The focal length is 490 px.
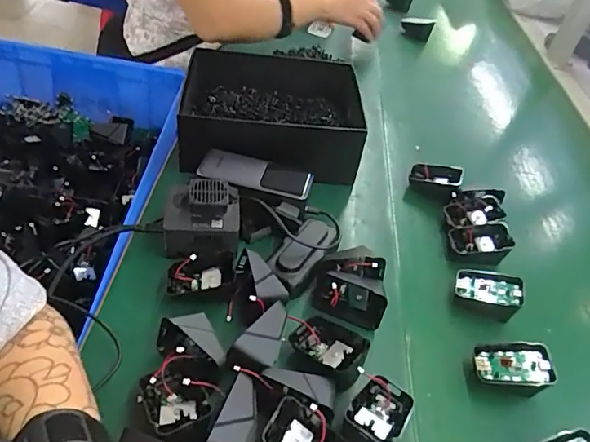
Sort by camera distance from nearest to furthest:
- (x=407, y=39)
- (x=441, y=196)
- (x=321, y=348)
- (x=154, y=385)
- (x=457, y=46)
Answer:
(x=154, y=385), (x=321, y=348), (x=441, y=196), (x=407, y=39), (x=457, y=46)

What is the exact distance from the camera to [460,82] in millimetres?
1231

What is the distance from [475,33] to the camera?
1.695 m

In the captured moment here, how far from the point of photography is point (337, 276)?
49.0 cm

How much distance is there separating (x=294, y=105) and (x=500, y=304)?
40.7 centimetres

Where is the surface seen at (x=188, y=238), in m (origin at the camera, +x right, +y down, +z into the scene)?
(-0.110, 0.018, 0.509)

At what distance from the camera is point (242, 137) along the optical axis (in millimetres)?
656

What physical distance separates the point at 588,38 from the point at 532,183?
0.395 metres

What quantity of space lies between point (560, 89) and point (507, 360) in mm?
902

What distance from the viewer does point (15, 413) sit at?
0.914 feet

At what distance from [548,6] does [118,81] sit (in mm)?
1196

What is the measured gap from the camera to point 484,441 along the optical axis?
1.450ft

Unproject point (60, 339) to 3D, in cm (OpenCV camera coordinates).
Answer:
(-15.5, 7.9, 32.7)

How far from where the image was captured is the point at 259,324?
43.1 centimetres

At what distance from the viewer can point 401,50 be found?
3.923 feet

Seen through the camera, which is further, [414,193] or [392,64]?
[392,64]

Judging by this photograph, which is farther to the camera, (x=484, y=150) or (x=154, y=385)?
(x=484, y=150)

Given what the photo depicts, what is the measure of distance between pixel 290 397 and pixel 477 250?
321 millimetres

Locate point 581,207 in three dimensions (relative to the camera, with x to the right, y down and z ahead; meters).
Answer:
(0.706, -0.033, 1.214)

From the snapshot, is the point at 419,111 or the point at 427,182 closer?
the point at 427,182

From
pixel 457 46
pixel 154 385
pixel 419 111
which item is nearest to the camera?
pixel 154 385

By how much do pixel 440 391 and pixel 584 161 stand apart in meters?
0.942

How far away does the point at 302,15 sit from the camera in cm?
91.4
